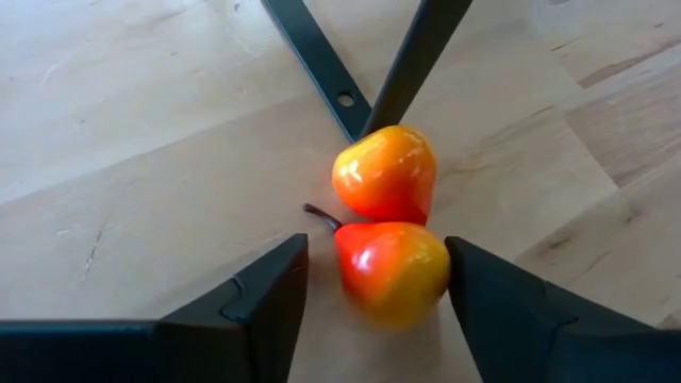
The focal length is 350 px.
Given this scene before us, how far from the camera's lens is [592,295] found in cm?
12.1

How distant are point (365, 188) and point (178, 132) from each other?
0.068 metres

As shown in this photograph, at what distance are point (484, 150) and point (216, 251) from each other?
4.12 inches

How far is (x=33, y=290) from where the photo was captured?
94mm

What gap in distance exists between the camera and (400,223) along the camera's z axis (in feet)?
0.314

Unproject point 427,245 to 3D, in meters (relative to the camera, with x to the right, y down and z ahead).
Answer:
(0.022, 0.013, 0.089)

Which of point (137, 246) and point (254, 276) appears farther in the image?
point (137, 246)

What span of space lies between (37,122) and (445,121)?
0.142 m

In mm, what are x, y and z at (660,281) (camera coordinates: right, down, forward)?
(118, 32, 127)

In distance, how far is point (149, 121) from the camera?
4.58 inches

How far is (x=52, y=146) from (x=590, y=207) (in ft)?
0.628

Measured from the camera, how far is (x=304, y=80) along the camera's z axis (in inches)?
5.20

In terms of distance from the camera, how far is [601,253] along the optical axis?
0.127 m

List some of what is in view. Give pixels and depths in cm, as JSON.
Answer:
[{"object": "red-and-yellow pear", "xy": [392, 271], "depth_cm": 8.6}]

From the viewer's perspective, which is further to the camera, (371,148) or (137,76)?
(137,76)

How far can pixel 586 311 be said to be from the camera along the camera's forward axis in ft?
0.200

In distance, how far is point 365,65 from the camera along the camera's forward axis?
0.140 meters

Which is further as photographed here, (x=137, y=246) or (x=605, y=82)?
(x=605, y=82)
